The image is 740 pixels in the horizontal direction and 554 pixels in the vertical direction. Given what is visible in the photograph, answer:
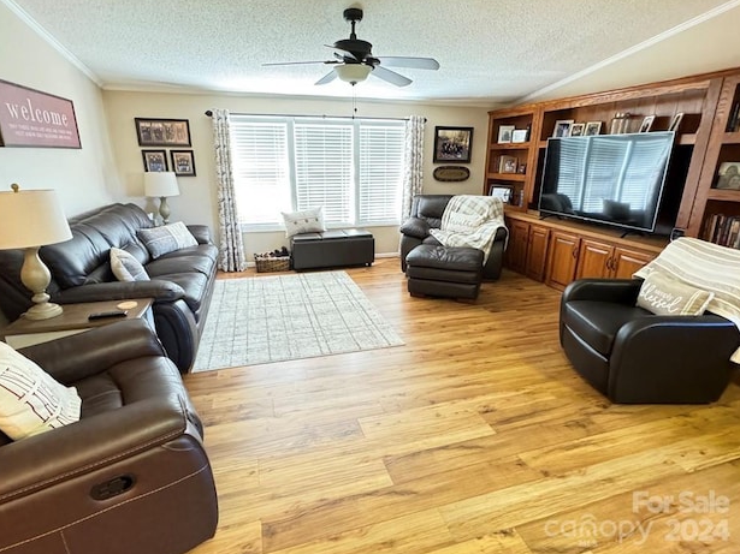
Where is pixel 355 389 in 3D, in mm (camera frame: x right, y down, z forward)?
(-94, 741, 2459)

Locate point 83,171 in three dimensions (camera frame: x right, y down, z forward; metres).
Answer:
(-2.75, -1.02, 3.59)

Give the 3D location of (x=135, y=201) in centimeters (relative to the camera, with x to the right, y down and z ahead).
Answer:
(-295, -96, 469)

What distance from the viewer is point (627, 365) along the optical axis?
2.19 meters

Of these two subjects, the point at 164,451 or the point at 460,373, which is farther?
the point at 460,373

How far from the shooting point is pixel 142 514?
1260 millimetres

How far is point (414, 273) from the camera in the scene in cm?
396

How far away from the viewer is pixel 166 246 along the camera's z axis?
3873 mm

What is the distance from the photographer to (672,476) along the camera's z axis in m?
1.80

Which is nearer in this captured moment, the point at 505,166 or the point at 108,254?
the point at 108,254

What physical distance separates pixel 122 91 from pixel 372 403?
182 inches

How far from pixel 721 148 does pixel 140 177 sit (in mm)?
5661

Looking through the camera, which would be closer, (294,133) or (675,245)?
(675,245)

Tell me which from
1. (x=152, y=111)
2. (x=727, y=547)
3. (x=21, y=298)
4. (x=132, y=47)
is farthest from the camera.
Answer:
(x=152, y=111)

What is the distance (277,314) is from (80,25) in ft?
8.98

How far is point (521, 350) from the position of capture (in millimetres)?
2970

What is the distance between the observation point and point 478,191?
236 inches

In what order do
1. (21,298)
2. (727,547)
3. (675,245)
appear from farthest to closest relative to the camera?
(675,245), (21,298), (727,547)

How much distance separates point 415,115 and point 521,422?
4511 mm

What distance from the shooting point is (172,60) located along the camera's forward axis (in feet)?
11.6

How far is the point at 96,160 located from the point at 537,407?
4.72m

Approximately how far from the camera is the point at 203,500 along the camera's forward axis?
1373 mm

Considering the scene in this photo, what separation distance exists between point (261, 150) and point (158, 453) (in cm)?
450
